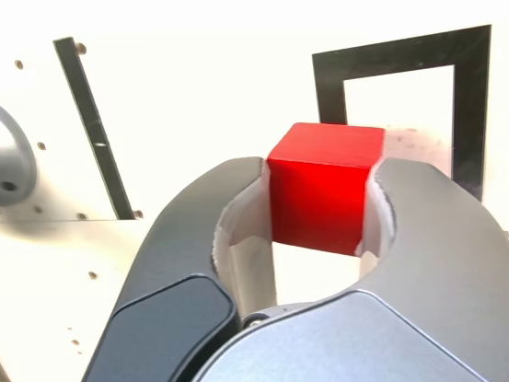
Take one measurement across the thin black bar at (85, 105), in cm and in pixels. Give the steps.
True size ≈ 15.0 cm
Edge pixels: (62, 39), (126, 219)
Size in pixels = sqrt((126 - 62)^2 + (219 - 39)^2) = 191 px
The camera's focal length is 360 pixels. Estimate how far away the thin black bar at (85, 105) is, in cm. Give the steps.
Distance from the camera = focal length * true size / size in pixels = 360 * 15.0 / 191 = 28.3 cm
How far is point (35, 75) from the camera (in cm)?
28.4
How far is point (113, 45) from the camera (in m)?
0.256
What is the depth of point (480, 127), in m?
0.212
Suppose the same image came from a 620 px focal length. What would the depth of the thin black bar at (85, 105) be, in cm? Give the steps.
Distance from the camera = focal length * true size / size in pixels = 620 * 15.0 / 191 = 48.7 cm
